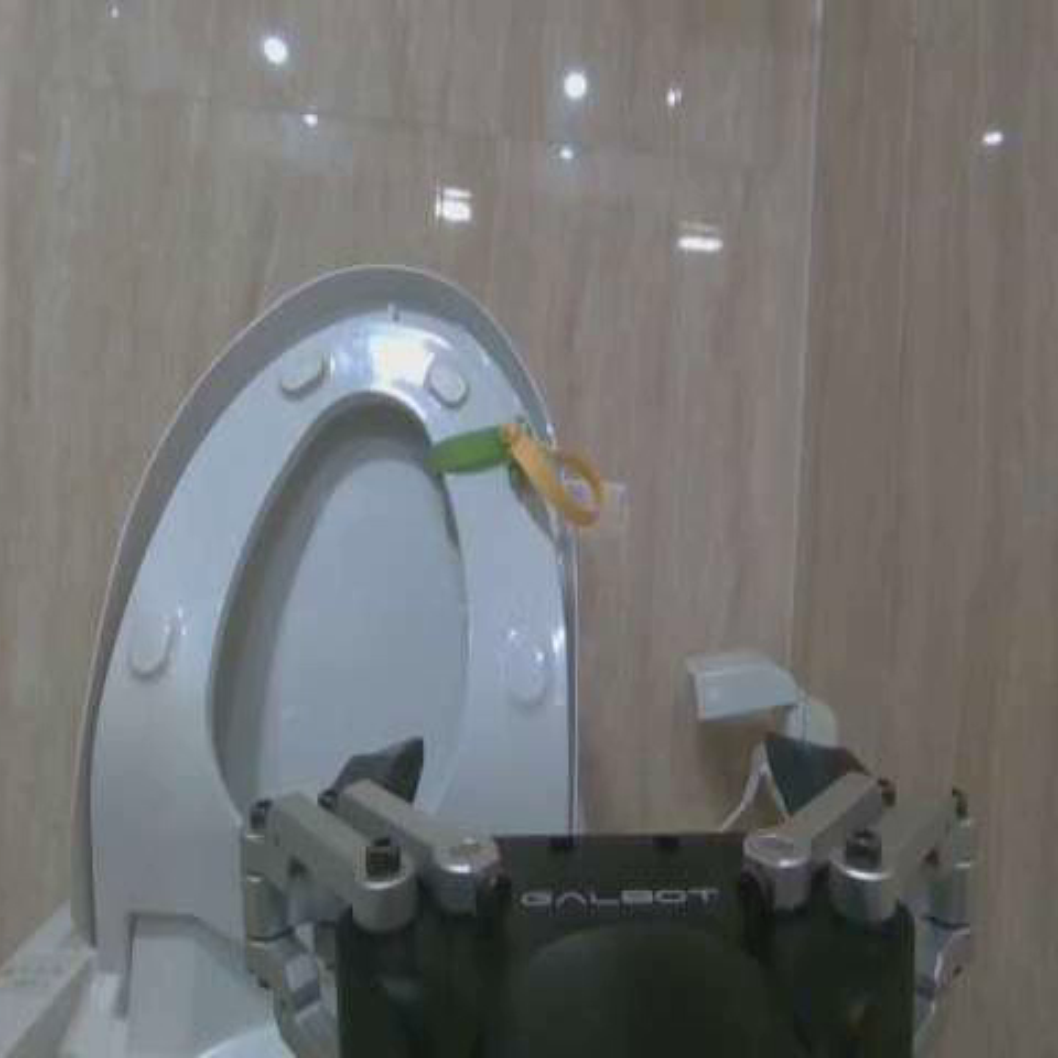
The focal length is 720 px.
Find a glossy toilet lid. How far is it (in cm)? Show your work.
Position in the image: (322, 600)
Opposite edges: (102, 621), (571, 621)
Size in the image = 571 − 102 = 469 px
Actual size ≈ 38.2 cm
Distance from the camera = focal length × actual size ÷ size in the image = 720 × 38.2 ÷ 469 = 58.6 cm
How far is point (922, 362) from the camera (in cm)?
67.6
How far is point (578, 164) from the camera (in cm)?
92.3
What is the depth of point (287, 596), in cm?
61.7
